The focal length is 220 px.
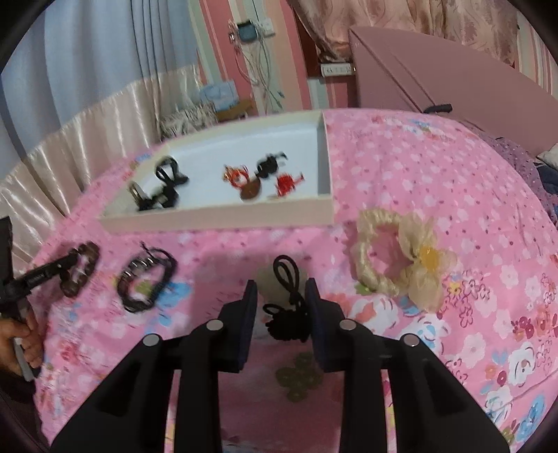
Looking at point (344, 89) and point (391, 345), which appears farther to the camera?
point (344, 89)

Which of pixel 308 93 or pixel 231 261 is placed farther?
pixel 308 93

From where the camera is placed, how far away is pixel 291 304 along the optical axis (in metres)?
0.12

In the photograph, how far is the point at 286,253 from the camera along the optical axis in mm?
172

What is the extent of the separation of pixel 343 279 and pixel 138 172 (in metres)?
0.38

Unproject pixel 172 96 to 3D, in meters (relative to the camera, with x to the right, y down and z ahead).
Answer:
(-0.504, -0.625, 0.779)

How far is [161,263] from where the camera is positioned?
0.19 meters

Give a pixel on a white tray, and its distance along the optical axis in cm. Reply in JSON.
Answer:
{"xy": [216, 216], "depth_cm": 19.4}

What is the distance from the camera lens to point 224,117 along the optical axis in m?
0.81

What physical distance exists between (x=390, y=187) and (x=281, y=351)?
0.18m

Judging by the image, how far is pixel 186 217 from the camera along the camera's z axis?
202 millimetres

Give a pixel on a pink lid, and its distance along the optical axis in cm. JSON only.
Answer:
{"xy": [418, 70], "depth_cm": 60.5}

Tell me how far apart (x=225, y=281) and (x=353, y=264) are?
100 mm

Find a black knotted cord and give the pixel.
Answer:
(289,314)

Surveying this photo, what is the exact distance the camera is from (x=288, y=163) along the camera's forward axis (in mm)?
275

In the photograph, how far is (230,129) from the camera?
363mm

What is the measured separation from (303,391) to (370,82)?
102.2 centimetres

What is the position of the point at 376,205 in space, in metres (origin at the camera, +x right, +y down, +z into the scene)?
(0.090, -0.022, 0.186)

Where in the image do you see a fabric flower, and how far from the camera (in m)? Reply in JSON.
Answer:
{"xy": [394, 258], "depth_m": 0.146}

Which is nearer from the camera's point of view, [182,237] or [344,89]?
[182,237]

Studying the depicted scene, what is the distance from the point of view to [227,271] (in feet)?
0.56
